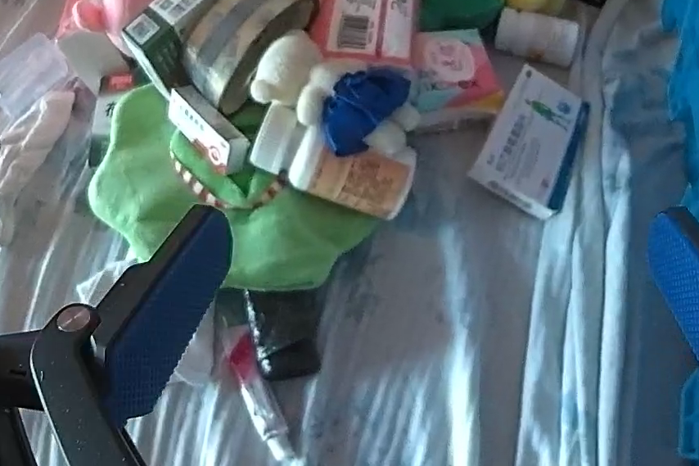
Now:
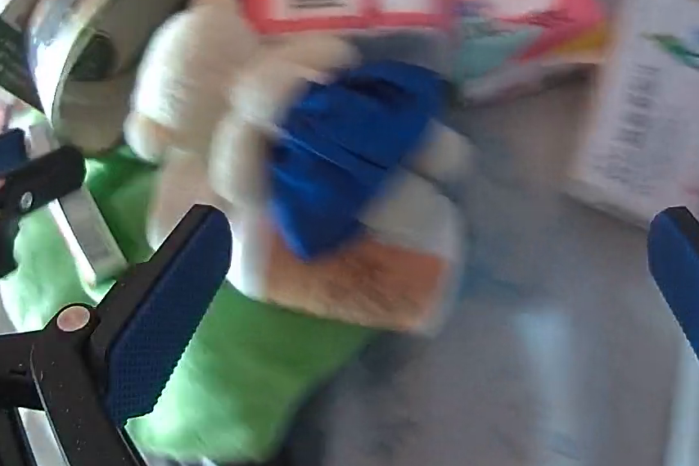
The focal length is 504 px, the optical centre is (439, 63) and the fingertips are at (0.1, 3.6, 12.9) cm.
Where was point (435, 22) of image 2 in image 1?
[411, 70]
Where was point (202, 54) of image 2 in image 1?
[297, 54]
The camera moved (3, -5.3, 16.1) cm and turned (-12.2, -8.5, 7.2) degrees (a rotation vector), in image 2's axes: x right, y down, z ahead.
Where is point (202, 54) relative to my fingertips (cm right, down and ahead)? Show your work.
Same point in image 1: (297, 54)
Lens distortion: too large to triangulate
Depth by eye: about 13.6 cm
Right of the camera: about -6.9 cm
Down from the camera: about -0.3 cm
Offset = (right, down, depth) - fingertips = (-6.9, -0.3, 13.6) - (0.1, 3.6, 12.9) = (-7.0, -3.9, 0.7) cm
Between the fingers? no
